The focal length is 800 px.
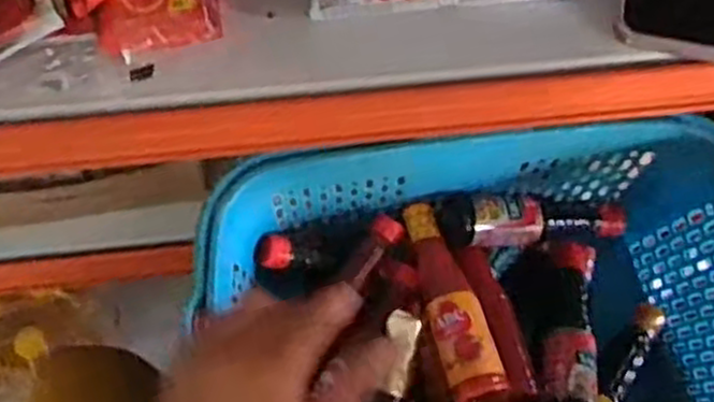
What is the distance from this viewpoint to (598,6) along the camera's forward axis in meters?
0.485

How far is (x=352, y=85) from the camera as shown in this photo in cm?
49.6

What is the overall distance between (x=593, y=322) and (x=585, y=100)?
233 mm

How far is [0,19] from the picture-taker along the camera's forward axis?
44.0 centimetres

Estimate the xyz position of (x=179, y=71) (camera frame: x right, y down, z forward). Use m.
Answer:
(-0.100, -0.073, 0.457)

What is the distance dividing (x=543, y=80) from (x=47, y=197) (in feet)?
1.296

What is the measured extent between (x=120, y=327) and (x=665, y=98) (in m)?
0.766

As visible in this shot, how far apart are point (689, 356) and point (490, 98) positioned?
0.933 feet

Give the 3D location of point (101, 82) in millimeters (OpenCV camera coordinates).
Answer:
(-144, -67, 458)

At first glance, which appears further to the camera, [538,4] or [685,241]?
[685,241]

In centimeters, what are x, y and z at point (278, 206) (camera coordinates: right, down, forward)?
(-5.7, 0.4, 59.8)

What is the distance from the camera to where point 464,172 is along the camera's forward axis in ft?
1.959

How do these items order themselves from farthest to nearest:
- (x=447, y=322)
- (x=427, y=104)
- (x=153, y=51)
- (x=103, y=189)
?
(x=103, y=189)
(x=447, y=322)
(x=427, y=104)
(x=153, y=51)

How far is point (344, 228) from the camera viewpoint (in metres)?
0.680

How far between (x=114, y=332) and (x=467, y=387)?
612 mm

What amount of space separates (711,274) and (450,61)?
268 mm

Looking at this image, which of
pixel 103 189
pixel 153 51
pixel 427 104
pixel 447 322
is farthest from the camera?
pixel 103 189

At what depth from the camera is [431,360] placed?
59.8cm

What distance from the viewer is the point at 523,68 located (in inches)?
19.94

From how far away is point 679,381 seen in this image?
25.60 inches

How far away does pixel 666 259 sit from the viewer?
0.660m

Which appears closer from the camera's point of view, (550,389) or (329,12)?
(329,12)

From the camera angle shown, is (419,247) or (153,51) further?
(419,247)
